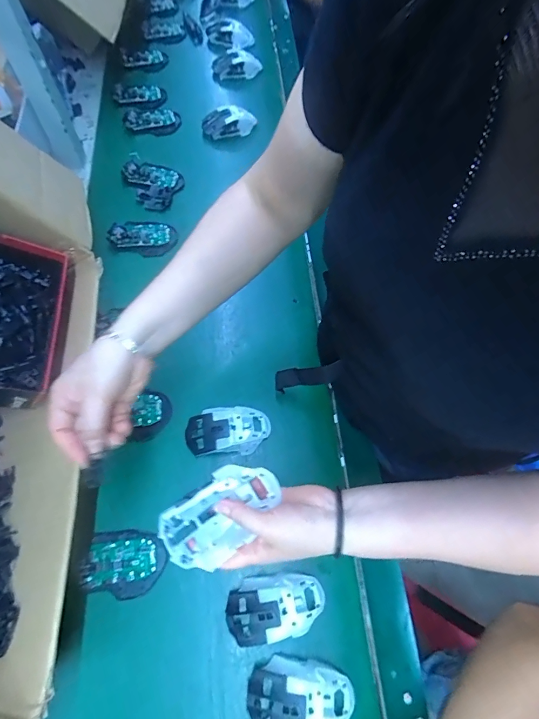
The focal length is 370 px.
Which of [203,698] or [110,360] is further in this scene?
[203,698]

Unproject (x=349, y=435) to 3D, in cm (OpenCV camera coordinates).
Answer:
(11.4, 10.8, 53.4)

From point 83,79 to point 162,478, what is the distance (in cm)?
91.5

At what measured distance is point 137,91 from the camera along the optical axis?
0.82 metres

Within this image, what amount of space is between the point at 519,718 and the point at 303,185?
21.39 inches

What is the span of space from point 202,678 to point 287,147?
1.899 feet

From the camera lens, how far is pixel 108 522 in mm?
483

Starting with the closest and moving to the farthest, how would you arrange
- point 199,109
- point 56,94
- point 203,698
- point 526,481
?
point 526,481 < point 203,698 < point 56,94 < point 199,109

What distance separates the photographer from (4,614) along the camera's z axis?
37.6 centimetres

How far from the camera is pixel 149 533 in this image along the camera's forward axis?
0.48m

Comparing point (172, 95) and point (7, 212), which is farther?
point (172, 95)

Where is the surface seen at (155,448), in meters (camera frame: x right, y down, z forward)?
(-0.162, 0.126, 0.532)

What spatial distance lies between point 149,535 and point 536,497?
42.7cm

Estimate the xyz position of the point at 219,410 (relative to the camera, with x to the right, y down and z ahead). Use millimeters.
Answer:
(-69, 71, 521)

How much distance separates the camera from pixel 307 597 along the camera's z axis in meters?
0.45

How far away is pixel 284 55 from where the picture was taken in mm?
929

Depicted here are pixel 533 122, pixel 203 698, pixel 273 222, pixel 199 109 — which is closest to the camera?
pixel 533 122

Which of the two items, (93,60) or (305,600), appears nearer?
(305,600)

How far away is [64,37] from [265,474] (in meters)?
1.04

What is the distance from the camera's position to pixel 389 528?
1.040 ft

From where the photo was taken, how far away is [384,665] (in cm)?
44.3

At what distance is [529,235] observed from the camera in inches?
7.14

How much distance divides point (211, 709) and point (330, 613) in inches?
6.57
